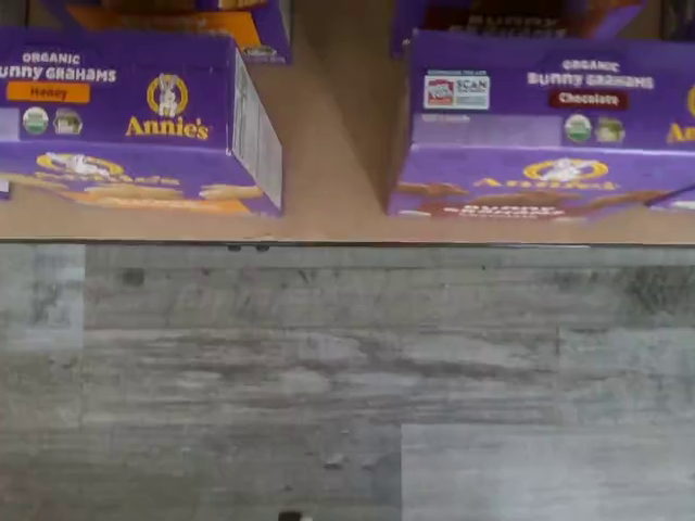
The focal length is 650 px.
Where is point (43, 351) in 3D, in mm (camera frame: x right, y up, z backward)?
(-244, -61, -513)

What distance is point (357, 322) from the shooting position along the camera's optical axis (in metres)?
0.517

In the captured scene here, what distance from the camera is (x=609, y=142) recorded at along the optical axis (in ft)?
0.829

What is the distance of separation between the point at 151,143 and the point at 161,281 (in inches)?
11.07

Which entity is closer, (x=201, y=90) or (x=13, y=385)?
(x=201, y=90)

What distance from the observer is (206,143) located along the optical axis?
25.3 cm

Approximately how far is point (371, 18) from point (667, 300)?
31.4cm

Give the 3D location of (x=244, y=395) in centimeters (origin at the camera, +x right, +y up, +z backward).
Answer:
(-8.8, -9.6, -51.3)

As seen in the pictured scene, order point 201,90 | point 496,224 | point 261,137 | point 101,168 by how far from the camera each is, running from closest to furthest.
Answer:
point 201,90, point 101,168, point 261,137, point 496,224

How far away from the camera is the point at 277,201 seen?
40.9 centimetres

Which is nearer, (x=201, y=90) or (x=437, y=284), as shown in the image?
(x=201, y=90)

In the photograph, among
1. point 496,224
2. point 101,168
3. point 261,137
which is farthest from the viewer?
point 496,224

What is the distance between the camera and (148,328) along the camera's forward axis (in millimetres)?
515

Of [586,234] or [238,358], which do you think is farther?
[238,358]

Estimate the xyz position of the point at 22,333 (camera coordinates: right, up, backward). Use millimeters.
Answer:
(-261, -48, -514)

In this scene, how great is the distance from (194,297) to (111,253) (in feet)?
0.244

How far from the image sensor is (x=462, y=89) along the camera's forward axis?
253mm

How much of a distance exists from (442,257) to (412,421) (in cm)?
13.1

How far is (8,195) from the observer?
1.462ft

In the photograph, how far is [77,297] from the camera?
516 mm

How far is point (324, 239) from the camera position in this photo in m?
0.454

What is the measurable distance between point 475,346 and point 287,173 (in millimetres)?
201

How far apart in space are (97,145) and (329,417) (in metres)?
0.316
